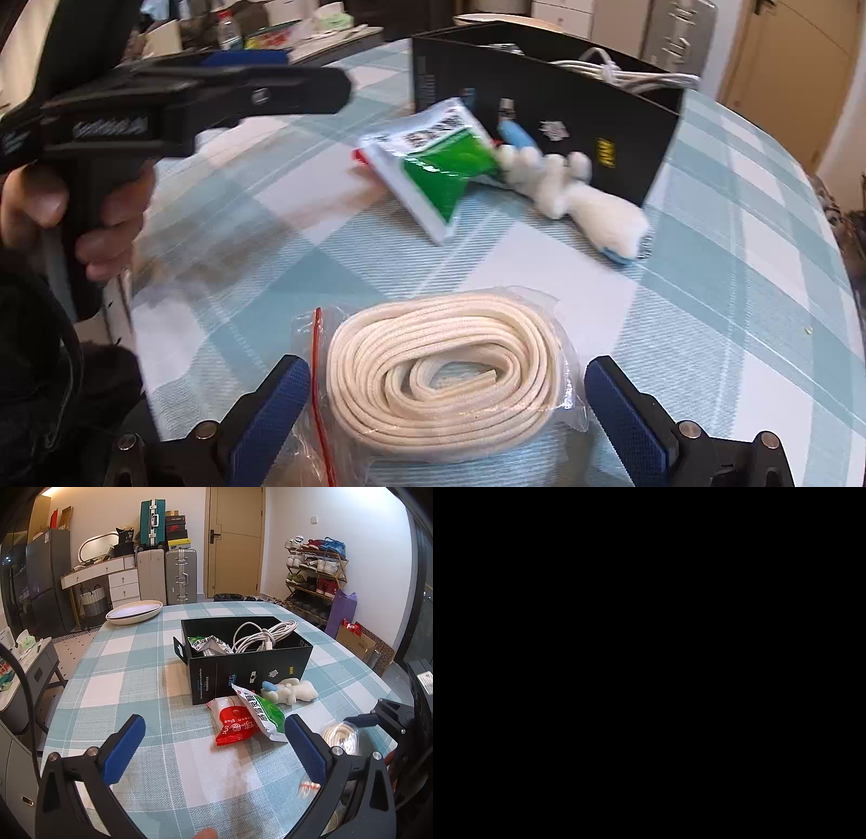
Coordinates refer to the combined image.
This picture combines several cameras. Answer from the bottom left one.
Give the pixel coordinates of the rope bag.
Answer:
(341, 737)

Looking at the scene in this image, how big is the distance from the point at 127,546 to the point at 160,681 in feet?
6.159

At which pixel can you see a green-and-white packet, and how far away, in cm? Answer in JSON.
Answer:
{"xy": [264, 714], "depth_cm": 16.4}

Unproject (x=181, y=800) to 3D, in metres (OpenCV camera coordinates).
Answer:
(-0.032, 0.126, 0.117)

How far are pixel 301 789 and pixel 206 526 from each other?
255.6 centimetres

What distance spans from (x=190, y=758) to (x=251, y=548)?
2.714 meters

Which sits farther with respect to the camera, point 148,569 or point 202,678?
point 148,569

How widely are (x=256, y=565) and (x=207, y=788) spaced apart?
9.121 feet

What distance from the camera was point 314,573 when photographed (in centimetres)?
131.1

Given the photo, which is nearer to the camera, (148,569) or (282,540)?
(148,569)

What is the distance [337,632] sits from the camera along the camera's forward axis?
1100 millimetres

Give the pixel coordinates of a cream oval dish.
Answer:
[135, 612]

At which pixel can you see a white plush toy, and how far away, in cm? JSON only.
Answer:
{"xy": [293, 692], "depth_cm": 20.6}

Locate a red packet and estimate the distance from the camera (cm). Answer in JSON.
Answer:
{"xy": [232, 726], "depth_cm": 16.3}

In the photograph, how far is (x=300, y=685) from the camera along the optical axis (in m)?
0.221

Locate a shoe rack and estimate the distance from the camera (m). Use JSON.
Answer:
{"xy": [314, 576], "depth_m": 1.341}

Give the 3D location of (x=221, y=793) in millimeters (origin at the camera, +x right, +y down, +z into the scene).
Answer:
(5, 121, 125)

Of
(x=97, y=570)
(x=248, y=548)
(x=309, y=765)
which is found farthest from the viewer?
(x=248, y=548)

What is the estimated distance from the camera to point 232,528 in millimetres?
1747

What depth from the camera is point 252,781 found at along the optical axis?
136 millimetres

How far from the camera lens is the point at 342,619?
104.9 cm

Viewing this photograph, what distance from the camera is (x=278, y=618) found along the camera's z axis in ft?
1.709

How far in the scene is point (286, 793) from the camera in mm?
121
